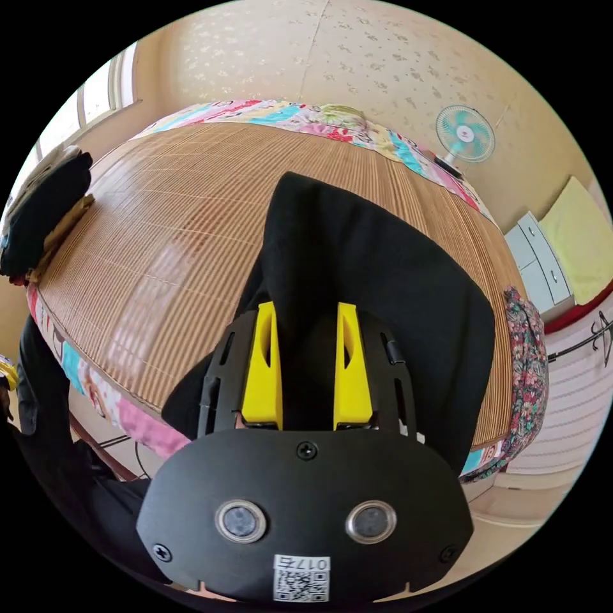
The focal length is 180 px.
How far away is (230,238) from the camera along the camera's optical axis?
8.78 inches

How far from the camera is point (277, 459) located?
0.134 ft

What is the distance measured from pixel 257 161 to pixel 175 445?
0.533 meters

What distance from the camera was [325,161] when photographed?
0.358 m

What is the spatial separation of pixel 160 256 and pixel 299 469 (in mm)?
288

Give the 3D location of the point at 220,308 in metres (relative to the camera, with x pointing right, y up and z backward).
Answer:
(-0.096, 0.004, -0.184)

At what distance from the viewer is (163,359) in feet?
0.492

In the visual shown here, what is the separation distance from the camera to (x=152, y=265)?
7.45 inches

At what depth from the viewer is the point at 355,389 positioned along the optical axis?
67 mm

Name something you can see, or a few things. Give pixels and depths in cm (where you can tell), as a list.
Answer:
- fan [465,134]
- brown striped mat [166,217]: 22.5 cm
- black long pants [377,268]

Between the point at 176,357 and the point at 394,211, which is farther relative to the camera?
the point at 394,211

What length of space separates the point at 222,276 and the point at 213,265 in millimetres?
23

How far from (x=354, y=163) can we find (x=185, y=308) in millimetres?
539

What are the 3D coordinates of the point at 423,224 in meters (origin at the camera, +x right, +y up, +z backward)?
(0.267, 0.200, -0.328)

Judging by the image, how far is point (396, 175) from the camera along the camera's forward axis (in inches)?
16.19

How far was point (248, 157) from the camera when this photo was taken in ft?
1.063

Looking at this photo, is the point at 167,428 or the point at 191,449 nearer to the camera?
the point at 191,449

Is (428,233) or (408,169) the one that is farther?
(408,169)
